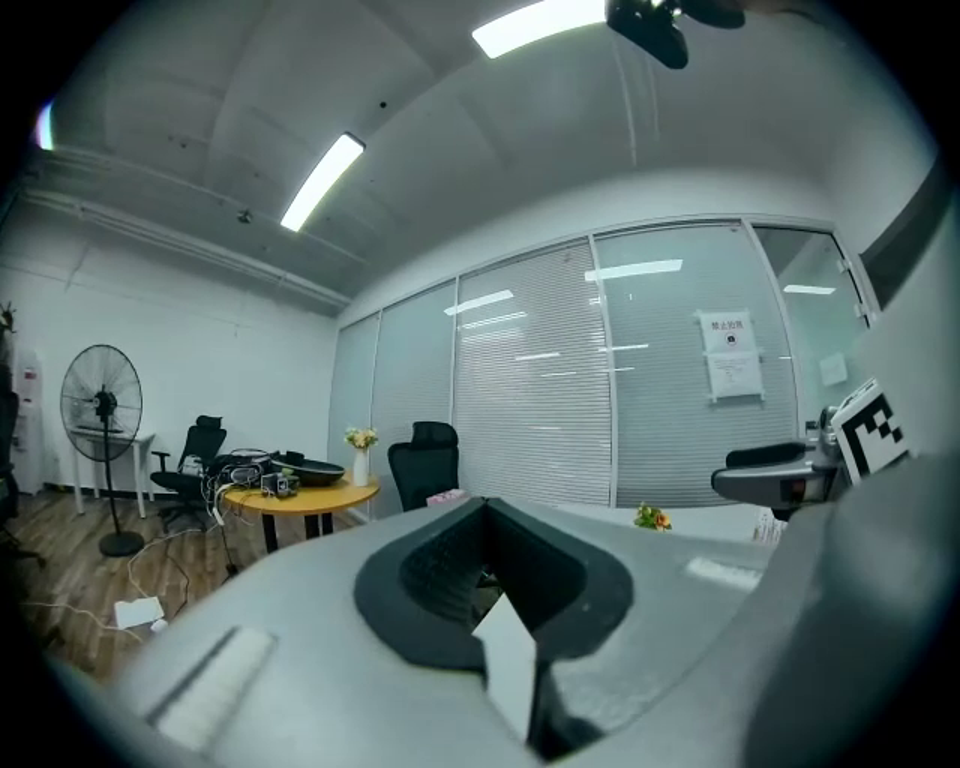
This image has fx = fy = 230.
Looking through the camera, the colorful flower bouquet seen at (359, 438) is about 46.5 in away.
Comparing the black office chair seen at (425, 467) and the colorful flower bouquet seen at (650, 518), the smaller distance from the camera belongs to the colorful flower bouquet.
